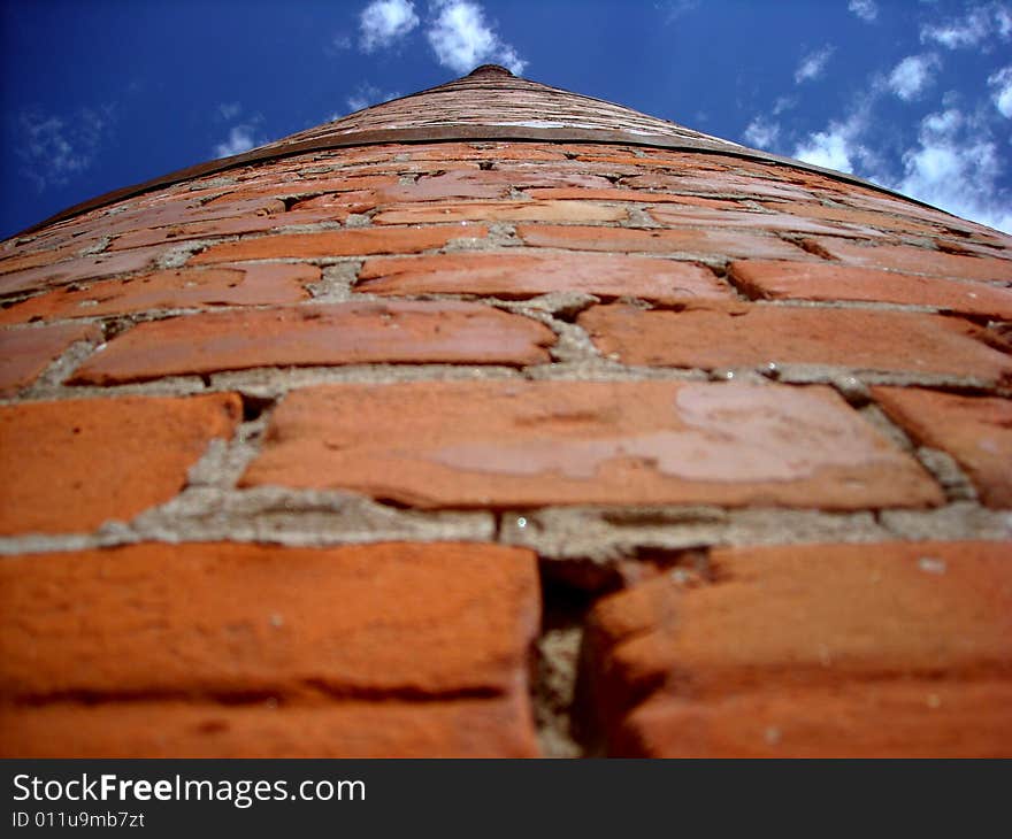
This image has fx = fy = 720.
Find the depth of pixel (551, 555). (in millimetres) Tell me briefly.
Around 202mm.
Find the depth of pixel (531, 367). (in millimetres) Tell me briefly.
Around 268mm.
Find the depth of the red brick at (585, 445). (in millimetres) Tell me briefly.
Around 231mm.
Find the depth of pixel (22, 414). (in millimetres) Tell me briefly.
Around 262mm.
